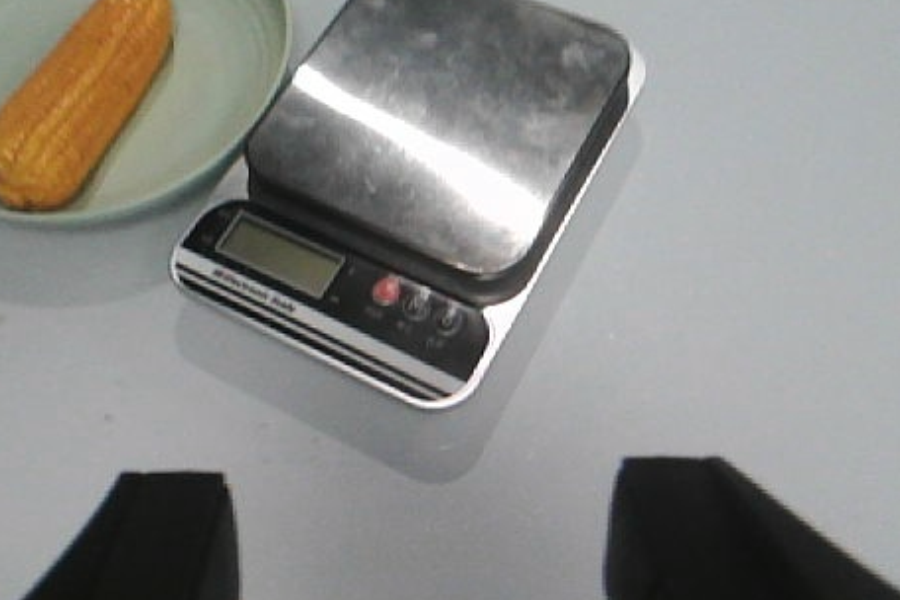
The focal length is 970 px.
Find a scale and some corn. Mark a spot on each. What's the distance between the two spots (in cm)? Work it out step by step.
Scale: pixel (385, 224), depth ≈ 40.3 cm
Corn: pixel (56, 127), depth ≈ 43.5 cm
Difference across the image ≈ 15.4 cm
Depth difference = 43.5 - 40.3 = 3.2 cm
Distance = √(difference across the image² + depth difference²) = √(15.4² + 3.2²) = 15.7 cm
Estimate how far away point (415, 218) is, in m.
0.404
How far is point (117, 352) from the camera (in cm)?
42.5
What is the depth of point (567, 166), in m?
0.410
